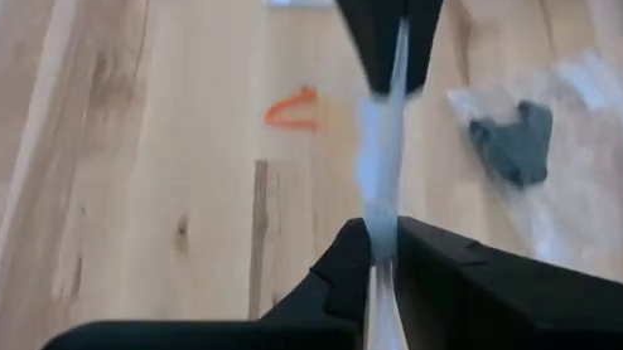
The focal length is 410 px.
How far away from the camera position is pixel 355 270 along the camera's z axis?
0.074 metres

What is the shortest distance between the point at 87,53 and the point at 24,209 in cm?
13.3

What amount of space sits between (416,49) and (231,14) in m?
0.299

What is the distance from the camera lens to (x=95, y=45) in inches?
13.58

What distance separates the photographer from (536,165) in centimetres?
30.1

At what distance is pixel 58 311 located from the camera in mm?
286

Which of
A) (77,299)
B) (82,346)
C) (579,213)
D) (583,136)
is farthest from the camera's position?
(583,136)

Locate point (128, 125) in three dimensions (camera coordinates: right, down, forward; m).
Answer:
(-0.143, -0.039, 0.325)

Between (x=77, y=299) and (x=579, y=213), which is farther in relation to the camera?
(x=579, y=213)

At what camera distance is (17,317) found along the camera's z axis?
28.4 centimetres

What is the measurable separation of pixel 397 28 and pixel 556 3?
371 mm

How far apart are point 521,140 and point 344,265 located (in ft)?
0.953

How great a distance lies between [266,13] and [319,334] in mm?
361

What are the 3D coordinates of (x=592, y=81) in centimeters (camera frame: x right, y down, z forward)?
(25.0, -8.4, 34.6)

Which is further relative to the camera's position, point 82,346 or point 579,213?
point 579,213

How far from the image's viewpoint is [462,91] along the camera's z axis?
34.1cm

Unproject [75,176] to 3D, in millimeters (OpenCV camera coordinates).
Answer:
(-176, 1, 313)

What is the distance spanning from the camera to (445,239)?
8.2cm

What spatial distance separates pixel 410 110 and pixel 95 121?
251 mm

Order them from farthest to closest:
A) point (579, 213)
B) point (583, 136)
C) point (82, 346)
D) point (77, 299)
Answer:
point (583, 136)
point (579, 213)
point (77, 299)
point (82, 346)

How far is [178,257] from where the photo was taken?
297 millimetres

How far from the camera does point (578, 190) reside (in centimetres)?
31.6

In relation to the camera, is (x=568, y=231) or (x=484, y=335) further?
(x=568, y=231)
